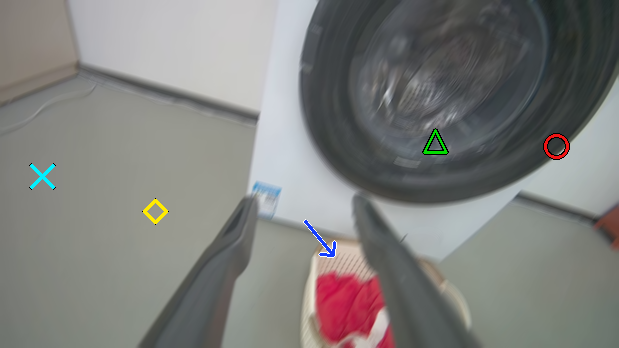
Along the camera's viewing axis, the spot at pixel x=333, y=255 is 54 cm out.
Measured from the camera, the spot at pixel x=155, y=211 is 60 cm away.
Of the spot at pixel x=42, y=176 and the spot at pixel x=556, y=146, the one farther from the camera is the spot at pixel x=42, y=176.
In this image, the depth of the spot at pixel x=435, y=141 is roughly 52 cm.
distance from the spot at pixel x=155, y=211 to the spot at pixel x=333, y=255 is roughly 46 cm
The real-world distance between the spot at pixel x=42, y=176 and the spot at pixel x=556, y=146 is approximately 117 cm.
